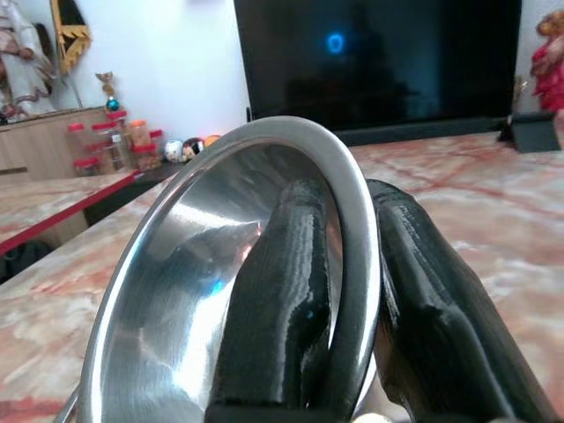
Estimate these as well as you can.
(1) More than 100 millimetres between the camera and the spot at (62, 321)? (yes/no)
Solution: Yes
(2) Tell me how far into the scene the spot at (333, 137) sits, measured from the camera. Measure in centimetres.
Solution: 10.0 centimetres
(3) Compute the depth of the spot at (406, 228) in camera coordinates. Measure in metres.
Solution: 0.069 metres
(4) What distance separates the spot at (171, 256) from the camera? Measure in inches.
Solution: 6.4 inches
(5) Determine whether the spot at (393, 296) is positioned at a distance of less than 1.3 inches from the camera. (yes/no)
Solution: No
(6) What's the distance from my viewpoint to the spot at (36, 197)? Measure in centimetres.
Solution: 89.0 centimetres
